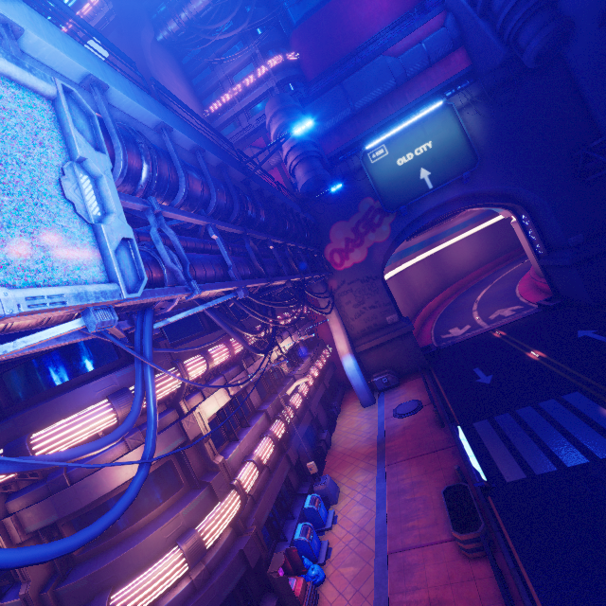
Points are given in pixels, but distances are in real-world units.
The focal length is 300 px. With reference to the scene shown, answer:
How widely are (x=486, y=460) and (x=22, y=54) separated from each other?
61.2 ft

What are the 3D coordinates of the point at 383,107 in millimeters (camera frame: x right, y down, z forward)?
(7060, -17050, 26422)

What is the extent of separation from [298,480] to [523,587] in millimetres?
10241

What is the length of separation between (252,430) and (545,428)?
1302cm

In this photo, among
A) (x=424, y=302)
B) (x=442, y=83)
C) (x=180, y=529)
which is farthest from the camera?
(x=424, y=302)

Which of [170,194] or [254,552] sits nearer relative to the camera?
[170,194]

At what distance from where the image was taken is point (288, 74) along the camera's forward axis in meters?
35.7

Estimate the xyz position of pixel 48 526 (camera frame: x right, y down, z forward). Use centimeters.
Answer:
(-719, 633, 857)

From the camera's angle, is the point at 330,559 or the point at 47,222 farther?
the point at 330,559

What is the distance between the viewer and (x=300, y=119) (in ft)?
77.9

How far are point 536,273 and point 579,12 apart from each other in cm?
2180

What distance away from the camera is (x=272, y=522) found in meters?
13.0

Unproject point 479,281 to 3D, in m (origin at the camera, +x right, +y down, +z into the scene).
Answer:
(30.12, -3.63, 51.69)

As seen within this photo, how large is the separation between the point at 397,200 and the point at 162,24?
33.1m

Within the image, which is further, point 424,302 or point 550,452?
point 424,302

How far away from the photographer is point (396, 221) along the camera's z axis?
25.3 meters

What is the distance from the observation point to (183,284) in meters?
6.93

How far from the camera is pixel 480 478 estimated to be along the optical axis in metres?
12.2

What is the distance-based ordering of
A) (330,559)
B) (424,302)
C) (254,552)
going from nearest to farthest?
(254,552) < (330,559) < (424,302)

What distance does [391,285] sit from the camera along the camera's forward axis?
38.9 meters

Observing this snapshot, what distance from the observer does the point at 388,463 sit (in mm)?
15812

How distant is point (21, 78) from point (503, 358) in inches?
1017

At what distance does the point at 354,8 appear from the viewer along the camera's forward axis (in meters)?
33.7
